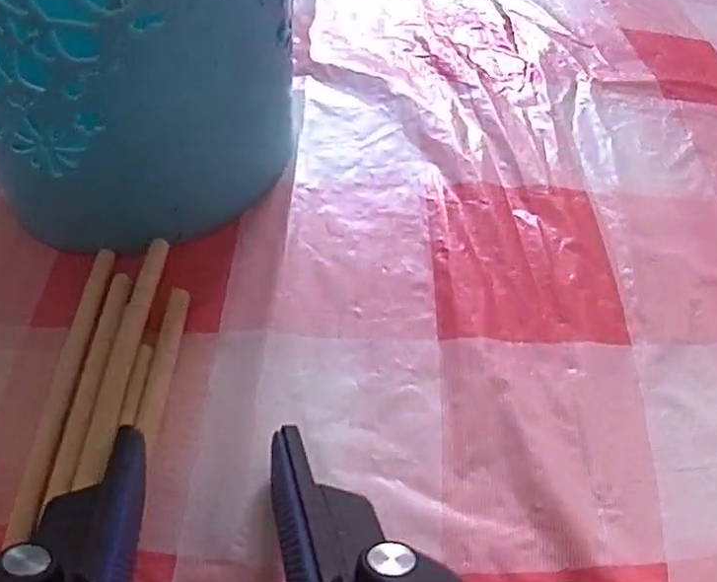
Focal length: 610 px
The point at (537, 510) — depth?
12.3 cm.
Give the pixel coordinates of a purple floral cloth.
There isn't a purple floral cloth in this view.
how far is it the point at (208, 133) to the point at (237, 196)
2.7 cm.
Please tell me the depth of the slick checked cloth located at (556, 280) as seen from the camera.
16.3 cm.
